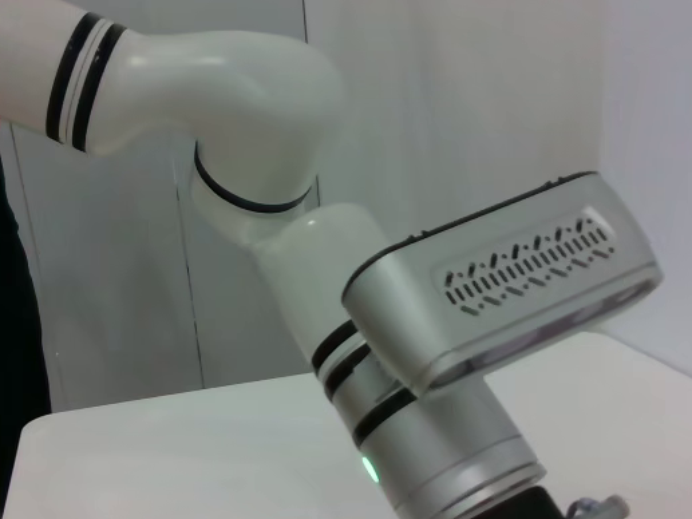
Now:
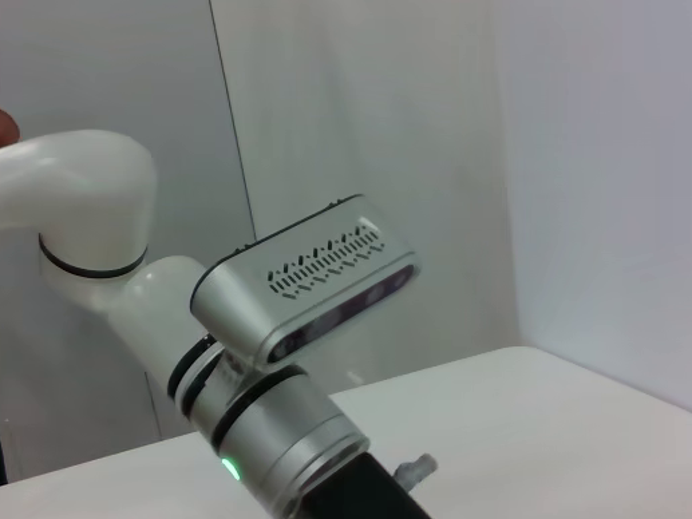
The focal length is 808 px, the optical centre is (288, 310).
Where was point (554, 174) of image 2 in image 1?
[656, 156]
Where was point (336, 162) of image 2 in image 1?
[413, 127]
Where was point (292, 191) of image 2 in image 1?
[362, 154]
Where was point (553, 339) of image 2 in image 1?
[631, 329]
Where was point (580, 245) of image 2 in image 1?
[674, 233]
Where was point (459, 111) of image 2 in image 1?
[553, 83]
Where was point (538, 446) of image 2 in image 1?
[609, 437]
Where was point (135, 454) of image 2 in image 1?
[190, 399]
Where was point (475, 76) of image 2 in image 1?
[576, 47]
